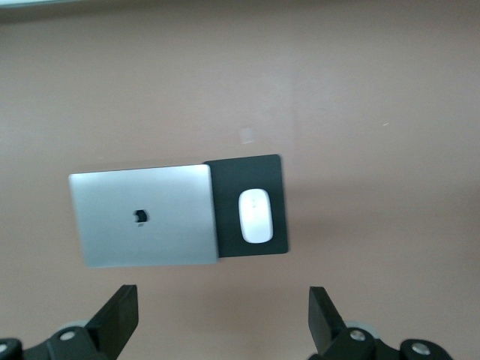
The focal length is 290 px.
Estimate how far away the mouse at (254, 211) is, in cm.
61.2
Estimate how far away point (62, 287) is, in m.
0.669
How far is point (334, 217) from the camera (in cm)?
58.6
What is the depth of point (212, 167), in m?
0.592
